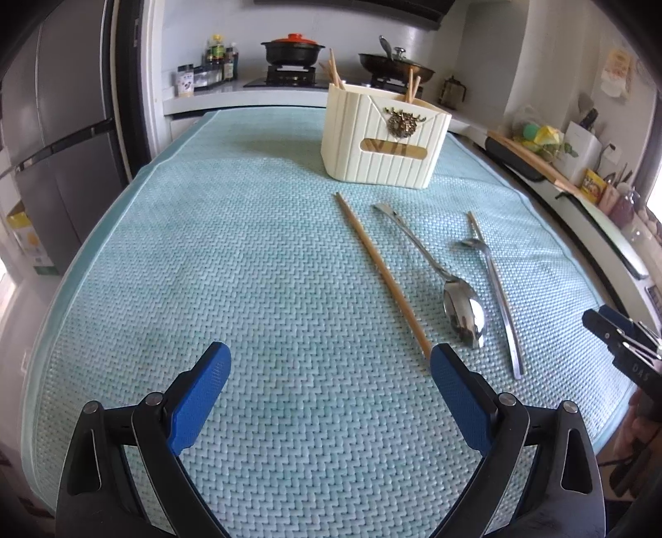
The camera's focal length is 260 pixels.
Report the depth value at the spot at (x=473, y=344). 17.7 cm
Checking: how far is the spot at (x=276, y=325) from the spot at (x=489, y=174)? 61.3 cm
Which is more close to camera, the spot at (x=413, y=222) or the spot at (x=529, y=370)? the spot at (x=529, y=370)
Estimate the camera's range to the spot at (x=204, y=393). 8.1 cm
Could you figure out which of the spot at (x=489, y=174) and the spot at (x=262, y=265) is farther away? the spot at (x=489, y=174)
The spot at (x=276, y=325) — depth? 17.5 cm
